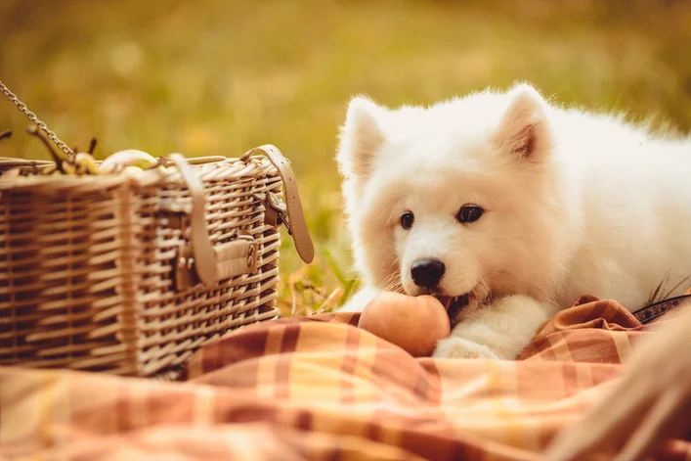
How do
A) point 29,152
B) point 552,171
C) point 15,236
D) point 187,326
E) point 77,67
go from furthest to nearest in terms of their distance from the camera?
1. point 77,67
2. point 29,152
3. point 552,171
4. point 187,326
5. point 15,236

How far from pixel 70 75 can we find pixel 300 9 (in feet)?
10.5

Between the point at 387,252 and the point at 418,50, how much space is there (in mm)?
6258

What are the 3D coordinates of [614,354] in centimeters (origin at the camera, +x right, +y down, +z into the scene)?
(78, 36, 202)

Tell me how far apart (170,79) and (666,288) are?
6296 millimetres

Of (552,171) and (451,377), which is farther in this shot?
(552,171)

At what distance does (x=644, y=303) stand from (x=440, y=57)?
5.94 m

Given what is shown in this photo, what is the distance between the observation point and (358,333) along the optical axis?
2039mm

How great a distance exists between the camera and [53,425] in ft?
4.96

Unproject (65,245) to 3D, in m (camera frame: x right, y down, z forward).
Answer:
(-0.71, 0.04, 1.78)

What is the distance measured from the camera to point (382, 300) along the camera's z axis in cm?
221

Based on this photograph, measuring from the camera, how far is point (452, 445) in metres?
1.44

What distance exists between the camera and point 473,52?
27.4 feet

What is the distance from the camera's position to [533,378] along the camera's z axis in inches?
73.2

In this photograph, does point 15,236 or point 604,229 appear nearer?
point 15,236

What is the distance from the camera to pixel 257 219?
2.44 meters

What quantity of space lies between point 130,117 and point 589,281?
212 inches

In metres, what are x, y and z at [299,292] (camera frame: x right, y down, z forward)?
(-0.21, 0.28, 3.23)

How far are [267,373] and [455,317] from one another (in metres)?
0.88

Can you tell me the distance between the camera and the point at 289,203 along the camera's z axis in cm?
248

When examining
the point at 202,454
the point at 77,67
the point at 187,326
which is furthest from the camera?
the point at 77,67

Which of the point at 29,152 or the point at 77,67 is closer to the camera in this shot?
the point at 29,152

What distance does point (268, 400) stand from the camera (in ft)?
5.02
